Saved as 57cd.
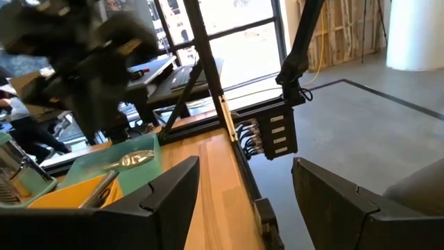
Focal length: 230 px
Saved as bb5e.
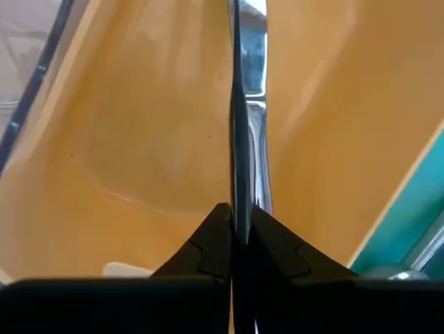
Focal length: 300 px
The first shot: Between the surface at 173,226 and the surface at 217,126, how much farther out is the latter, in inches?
I'd say 27.5 inches.
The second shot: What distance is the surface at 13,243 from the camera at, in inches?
I'd say 6.5 inches.
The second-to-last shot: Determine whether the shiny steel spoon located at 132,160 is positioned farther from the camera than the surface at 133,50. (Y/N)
Y.
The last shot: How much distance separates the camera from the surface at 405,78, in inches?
Around 5.9 inches.
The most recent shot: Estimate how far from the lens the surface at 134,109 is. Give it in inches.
I'd estimate 6.5 inches.
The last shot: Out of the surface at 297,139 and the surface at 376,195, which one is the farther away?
Probably the surface at 297,139.
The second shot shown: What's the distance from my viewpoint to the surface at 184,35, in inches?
I'd estimate 6.3 inches.
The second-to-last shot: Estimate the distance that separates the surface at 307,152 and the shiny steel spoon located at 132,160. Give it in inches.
About 60.2 inches apart.
